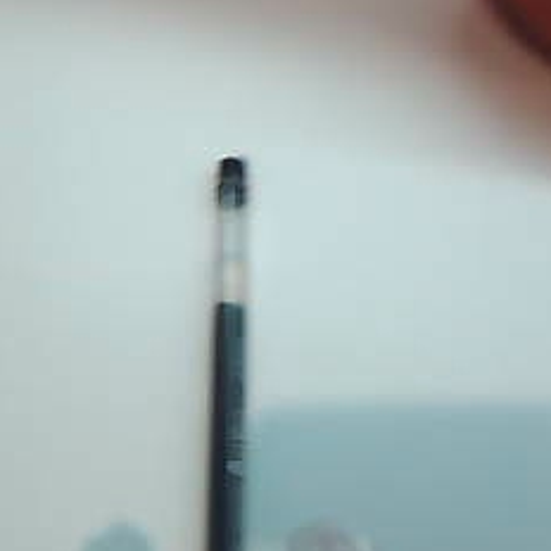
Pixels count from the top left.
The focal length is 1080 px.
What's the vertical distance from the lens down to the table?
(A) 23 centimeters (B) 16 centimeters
A
